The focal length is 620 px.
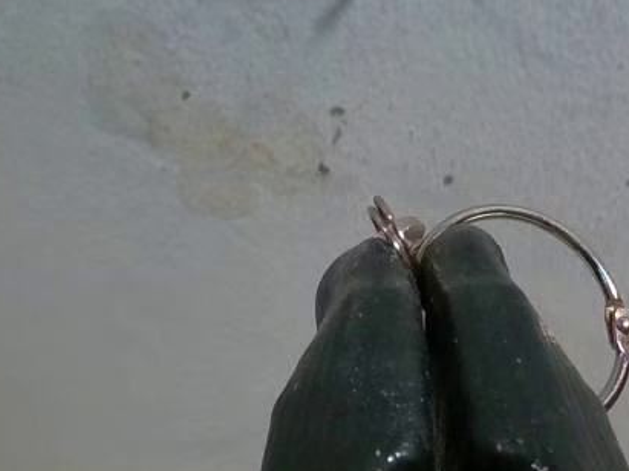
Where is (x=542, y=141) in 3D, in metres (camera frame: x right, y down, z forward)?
(0.082, -0.034, 0.218)

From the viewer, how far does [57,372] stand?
362 millimetres

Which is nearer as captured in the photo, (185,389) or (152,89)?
(152,89)

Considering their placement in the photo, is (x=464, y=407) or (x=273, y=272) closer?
(x=464, y=407)

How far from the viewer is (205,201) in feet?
0.917

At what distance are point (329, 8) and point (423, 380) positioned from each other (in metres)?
0.187

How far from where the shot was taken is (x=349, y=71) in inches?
9.10

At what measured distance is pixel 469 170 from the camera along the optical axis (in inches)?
9.13

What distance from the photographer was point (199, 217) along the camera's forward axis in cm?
28.4

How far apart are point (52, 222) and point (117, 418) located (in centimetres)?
12.2

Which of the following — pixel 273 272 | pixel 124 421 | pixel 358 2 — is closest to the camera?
pixel 358 2

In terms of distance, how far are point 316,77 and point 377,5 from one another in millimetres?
36

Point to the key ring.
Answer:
(556, 283)

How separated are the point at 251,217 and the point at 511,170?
4.45 inches

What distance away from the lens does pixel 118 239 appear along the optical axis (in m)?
0.306

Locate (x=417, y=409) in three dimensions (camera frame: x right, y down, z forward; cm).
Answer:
(1.0, 1.7, 5.9)

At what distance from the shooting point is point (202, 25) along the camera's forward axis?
0.243 m

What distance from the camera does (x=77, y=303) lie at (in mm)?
333
